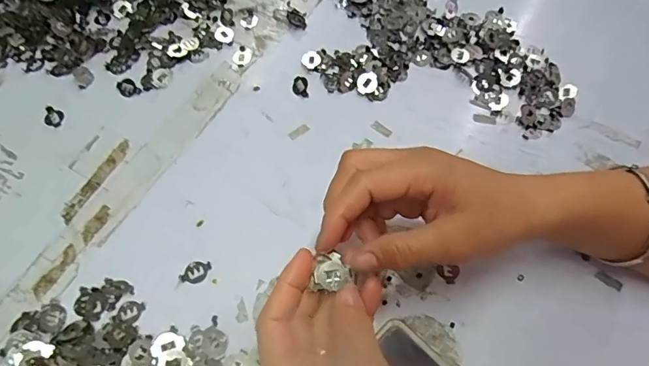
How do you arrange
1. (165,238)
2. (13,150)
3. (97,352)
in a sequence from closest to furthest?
(97,352), (165,238), (13,150)

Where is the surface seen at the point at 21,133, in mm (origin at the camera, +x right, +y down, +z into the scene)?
(-259, -42, 389)

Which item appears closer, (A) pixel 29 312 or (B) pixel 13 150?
(A) pixel 29 312

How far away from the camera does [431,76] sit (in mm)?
417

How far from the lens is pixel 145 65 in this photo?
423mm

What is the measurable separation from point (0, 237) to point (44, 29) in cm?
20.9

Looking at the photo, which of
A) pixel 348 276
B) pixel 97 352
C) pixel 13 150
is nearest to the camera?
pixel 348 276

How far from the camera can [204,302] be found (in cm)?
32.1

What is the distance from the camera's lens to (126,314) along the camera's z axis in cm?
31.7

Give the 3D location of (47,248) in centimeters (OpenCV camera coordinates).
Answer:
(-20.7, 4.9, 34.0)

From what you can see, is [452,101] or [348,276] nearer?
[348,276]

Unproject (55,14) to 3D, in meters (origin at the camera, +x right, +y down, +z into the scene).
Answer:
(-0.258, -0.161, 0.438)

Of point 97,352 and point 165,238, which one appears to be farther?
point 165,238

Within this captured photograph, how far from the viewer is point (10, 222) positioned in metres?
0.351

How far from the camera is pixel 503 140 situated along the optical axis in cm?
38.7

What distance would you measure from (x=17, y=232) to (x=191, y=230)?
13.3cm

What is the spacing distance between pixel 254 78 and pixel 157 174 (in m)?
0.123

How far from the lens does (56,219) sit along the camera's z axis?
0.352 m

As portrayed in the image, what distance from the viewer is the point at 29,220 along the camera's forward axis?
35.2 centimetres

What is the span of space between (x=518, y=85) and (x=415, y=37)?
105 mm

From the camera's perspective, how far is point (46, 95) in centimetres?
40.6

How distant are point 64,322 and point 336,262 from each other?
196 mm

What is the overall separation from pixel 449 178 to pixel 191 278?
19.4cm
